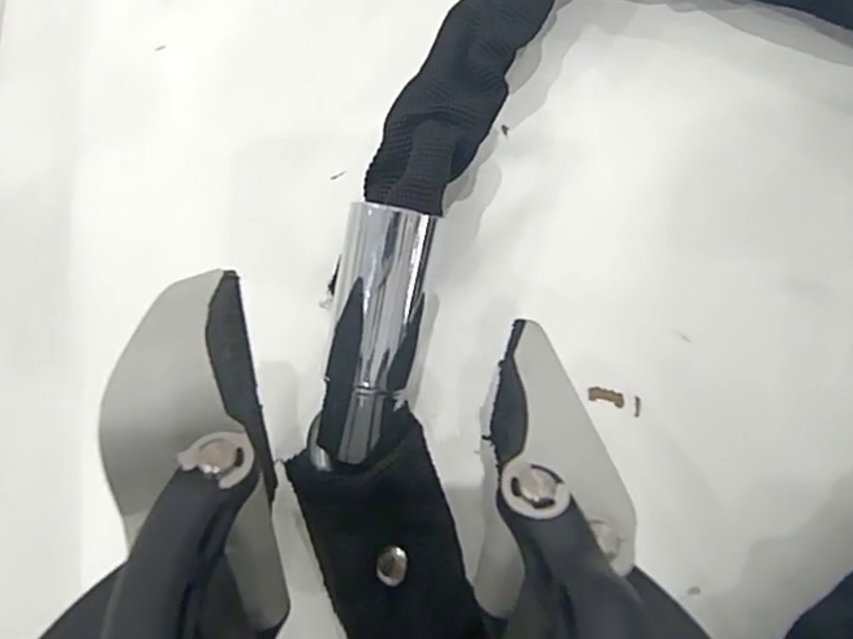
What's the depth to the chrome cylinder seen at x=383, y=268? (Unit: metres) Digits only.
0.115

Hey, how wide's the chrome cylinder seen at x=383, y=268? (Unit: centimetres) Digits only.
1.6

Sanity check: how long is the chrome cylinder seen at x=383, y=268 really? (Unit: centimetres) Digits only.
5.0

